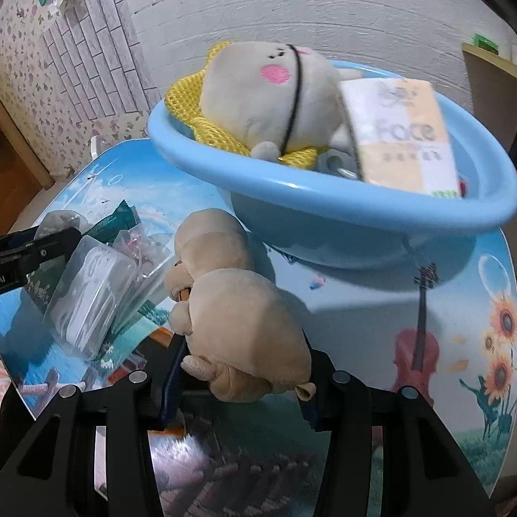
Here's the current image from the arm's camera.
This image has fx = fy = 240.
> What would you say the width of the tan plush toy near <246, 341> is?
1.9 in
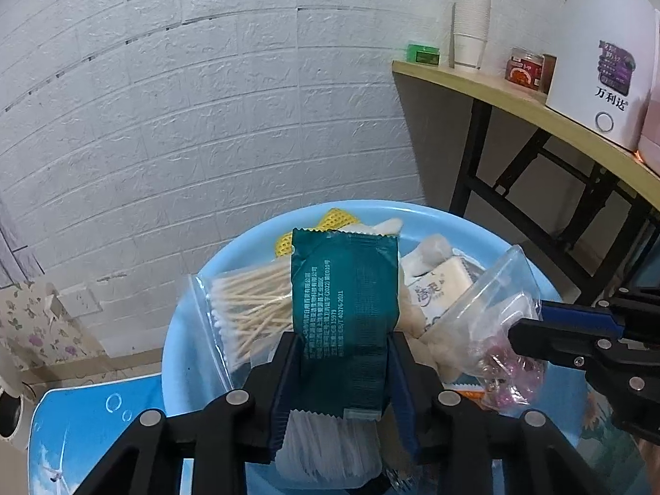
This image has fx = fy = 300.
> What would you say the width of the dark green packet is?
1.7 in
